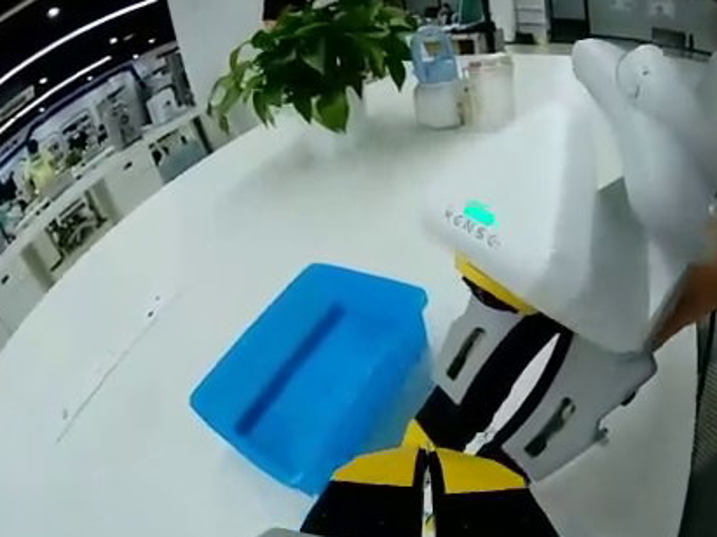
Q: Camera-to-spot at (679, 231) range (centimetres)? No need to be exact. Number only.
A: 5
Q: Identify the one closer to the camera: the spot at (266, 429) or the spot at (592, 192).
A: spot at (592, 192)
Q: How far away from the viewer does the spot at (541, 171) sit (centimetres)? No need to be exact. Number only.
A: 7
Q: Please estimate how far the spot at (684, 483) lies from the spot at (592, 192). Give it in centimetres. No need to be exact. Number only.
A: 22
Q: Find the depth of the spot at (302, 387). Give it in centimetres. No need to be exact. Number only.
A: 29
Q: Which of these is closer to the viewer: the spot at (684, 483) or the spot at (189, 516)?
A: spot at (684, 483)
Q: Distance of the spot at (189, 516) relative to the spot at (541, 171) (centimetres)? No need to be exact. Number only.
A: 33
